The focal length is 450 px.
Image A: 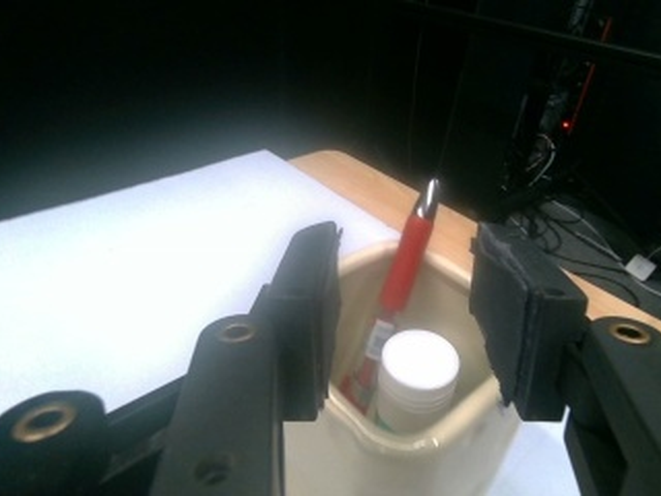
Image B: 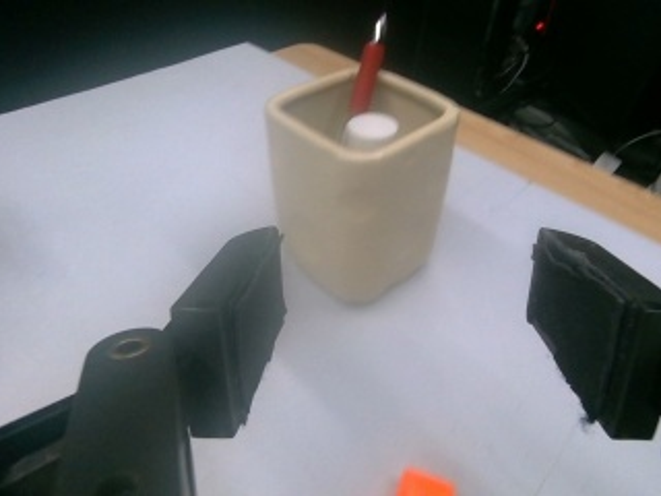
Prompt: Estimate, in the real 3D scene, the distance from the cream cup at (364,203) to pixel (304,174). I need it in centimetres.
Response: 3.5 cm

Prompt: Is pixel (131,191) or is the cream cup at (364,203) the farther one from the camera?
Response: Pixel (131,191)

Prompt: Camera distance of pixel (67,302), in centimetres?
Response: 27.8 cm

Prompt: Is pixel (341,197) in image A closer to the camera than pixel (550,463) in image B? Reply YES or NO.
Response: NO

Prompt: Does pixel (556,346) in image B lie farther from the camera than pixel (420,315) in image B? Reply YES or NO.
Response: NO

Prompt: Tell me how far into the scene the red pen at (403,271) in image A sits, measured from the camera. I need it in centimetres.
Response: 17.5 cm

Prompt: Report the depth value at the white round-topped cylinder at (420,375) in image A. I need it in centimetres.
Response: 13.7 cm

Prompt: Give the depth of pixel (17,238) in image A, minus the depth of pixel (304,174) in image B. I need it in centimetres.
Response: 14.8 cm

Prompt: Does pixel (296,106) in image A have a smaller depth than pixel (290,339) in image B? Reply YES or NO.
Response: NO

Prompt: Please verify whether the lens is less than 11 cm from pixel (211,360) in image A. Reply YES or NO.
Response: YES

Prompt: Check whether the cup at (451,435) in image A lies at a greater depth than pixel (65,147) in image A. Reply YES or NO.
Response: NO

